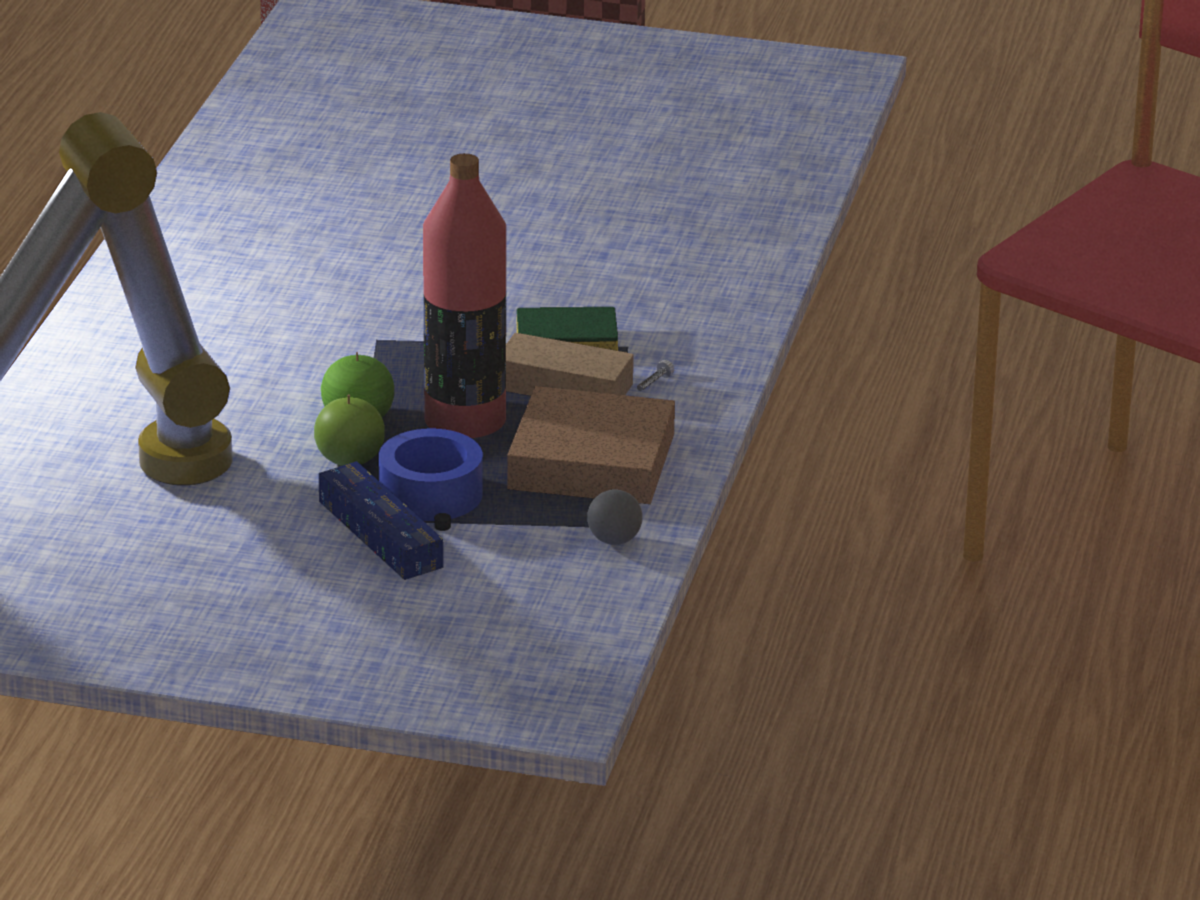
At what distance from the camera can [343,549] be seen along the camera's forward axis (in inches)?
177.93

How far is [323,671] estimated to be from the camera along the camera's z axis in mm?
4325

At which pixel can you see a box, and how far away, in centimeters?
(381, 520), 449.9 centimeters

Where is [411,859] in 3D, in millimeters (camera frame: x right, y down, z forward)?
(-234, 509, 5483)

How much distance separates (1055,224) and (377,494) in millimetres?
1703

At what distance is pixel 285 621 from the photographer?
173.28 inches

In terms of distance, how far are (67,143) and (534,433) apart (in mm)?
585

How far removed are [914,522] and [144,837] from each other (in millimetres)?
1273

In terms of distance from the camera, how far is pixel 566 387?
4774 mm

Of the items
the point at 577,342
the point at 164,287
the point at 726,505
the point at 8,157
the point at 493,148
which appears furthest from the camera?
the point at 8,157

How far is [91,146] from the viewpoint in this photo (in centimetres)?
441.1

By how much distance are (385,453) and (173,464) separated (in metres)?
0.223

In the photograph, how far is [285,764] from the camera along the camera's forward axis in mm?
5658

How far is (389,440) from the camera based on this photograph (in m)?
4.615

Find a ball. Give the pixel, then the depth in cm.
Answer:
[614, 517], 449.7 cm

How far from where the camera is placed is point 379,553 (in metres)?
4.503

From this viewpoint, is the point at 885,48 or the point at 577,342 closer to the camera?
the point at 577,342

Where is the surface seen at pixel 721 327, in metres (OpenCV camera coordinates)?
(0.136, -0.137, 4.933)

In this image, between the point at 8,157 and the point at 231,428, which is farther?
the point at 8,157
